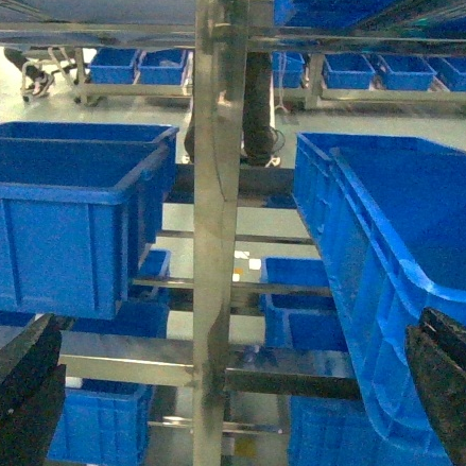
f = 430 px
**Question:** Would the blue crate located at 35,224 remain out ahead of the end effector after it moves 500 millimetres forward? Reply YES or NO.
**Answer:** NO

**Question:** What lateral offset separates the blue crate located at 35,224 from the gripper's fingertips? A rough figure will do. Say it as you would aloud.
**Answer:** Left: one hundred ninety-eight millimetres

